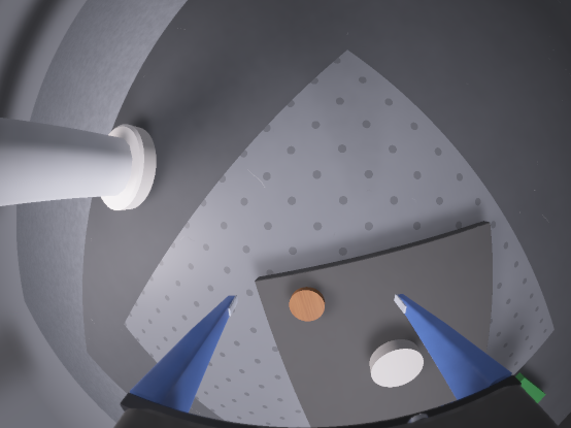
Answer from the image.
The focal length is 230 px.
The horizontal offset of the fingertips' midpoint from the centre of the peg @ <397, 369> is 11 cm.
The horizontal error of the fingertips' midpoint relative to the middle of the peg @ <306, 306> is 3 cm.
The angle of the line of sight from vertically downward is 13°.
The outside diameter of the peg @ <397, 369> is 5 cm.
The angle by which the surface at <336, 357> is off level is 0°.
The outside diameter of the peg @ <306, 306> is 3 cm.
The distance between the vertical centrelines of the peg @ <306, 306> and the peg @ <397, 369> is 10 cm.
